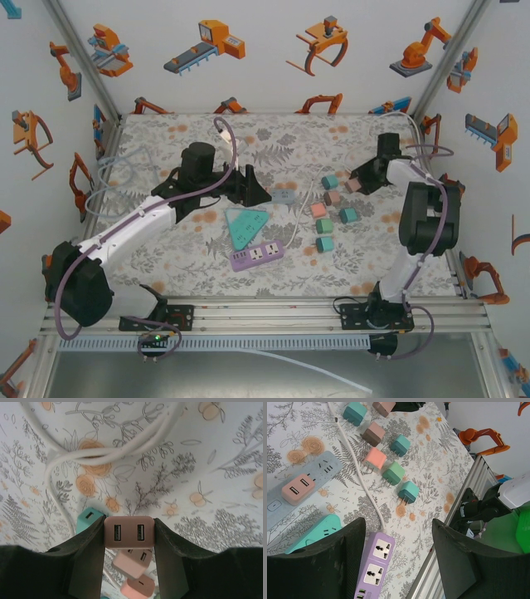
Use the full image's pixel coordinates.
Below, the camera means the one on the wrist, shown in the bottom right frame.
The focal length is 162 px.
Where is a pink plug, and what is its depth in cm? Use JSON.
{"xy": [299, 489], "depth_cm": 22.9}
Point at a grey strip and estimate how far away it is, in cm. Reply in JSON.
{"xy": [329, 468], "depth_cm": 30.4}
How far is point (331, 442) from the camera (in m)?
0.344
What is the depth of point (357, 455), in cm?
37.3
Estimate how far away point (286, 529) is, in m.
0.270
